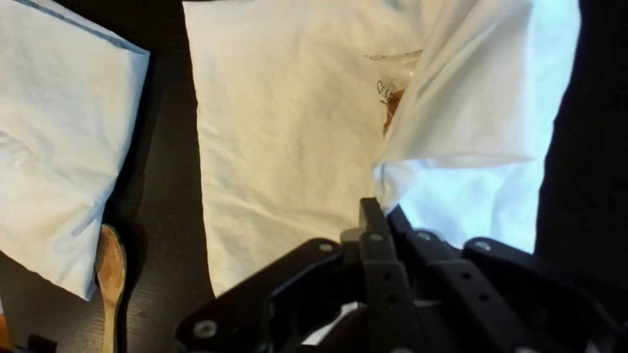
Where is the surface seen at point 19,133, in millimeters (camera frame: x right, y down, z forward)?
(-287, -43, 349)

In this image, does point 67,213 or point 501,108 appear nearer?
point 501,108

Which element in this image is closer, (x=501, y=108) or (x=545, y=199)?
(x=501, y=108)

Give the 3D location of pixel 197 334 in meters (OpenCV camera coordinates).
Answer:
(-0.027, 0.036, 0.084)

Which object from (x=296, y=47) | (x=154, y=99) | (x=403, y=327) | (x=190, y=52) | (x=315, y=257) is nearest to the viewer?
(x=403, y=327)

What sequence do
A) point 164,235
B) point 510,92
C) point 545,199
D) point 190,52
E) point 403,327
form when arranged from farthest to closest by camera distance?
point 164,235 → point 190,52 → point 545,199 → point 510,92 → point 403,327

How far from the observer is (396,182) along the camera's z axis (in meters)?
0.156

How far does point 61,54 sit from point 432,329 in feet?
1.244

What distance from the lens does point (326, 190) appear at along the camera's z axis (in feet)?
0.854

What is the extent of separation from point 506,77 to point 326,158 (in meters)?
0.133

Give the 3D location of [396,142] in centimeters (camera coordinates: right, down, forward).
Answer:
(3.5, -1.5, 15.6)

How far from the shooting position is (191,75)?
0.295 m

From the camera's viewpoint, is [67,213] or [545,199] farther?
[67,213]

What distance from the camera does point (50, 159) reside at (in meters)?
0.343

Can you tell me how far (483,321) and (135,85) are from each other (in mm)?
321

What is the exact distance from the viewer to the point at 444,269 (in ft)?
0.332

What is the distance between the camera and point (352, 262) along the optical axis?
12.1 cm

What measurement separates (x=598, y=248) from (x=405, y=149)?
0.150 metres

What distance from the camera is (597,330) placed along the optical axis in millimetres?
93

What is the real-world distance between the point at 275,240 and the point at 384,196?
0.141 meters

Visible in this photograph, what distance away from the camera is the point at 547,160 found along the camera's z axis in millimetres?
212

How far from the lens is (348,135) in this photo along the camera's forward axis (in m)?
0.247

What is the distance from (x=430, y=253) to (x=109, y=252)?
1.170ft
